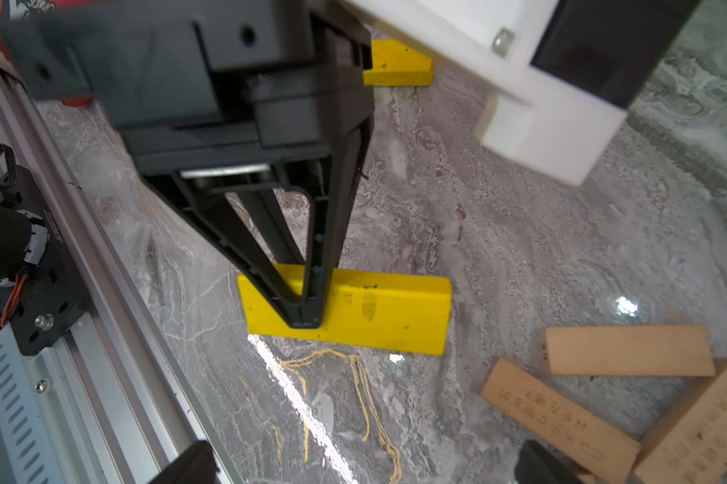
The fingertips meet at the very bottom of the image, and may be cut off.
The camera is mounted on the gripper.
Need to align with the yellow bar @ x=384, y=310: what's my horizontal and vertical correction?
0.3 inches right, 0.7 inches up
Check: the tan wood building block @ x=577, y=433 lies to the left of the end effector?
no
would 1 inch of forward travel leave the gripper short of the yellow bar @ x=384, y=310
yes
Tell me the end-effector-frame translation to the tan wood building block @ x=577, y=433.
4.4 inches right, 2.1 inches down, 2.1 inches forward
